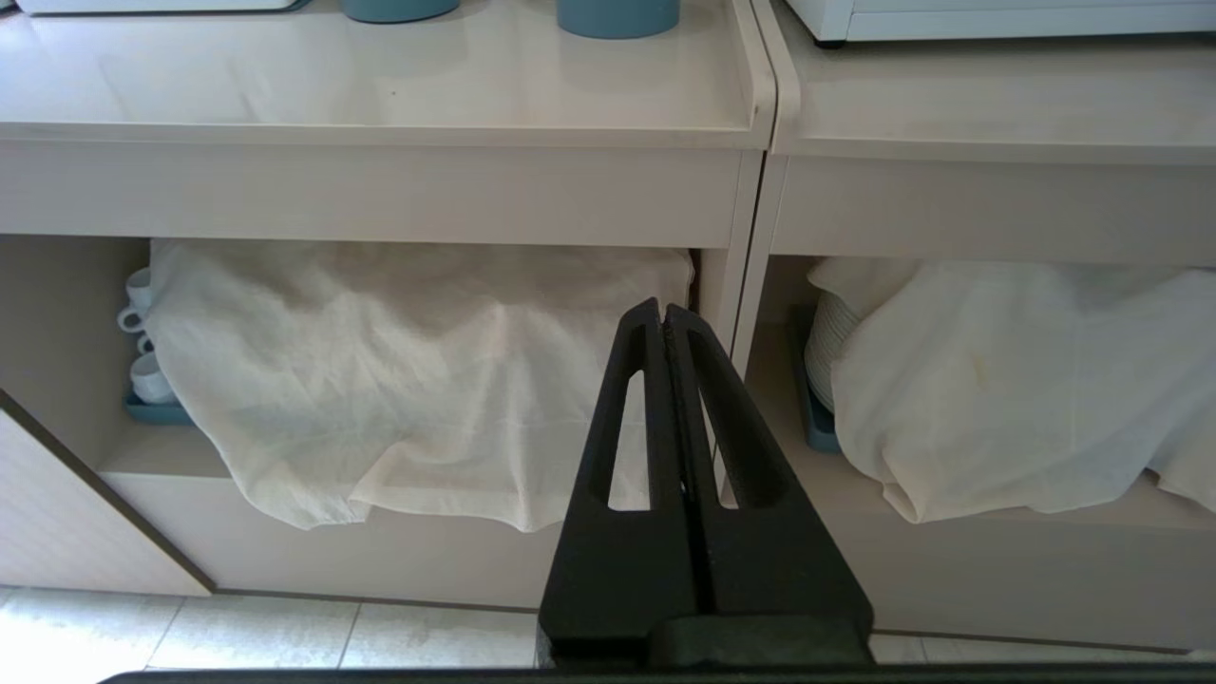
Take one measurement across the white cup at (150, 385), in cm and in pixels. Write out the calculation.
Actual size: about 6.8 cm
Edge pixels: (137, 358), (159, 403)
Apparent size = sqrt((159 - 137)^2 + (403 - 358)^2) = 50 px
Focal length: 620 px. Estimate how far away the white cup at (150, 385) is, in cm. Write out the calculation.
Depth = focal length * actual size / apparent size = 620 * 6.8 / 50 = 84.3 cm
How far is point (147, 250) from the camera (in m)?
0.90
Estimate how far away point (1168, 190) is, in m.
0.43
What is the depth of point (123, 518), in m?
0.88
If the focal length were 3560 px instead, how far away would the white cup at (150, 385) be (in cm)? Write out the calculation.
Depth = focal length * actual size / apparent size = 3560 * 6.8 / 50 = 484.2 cm
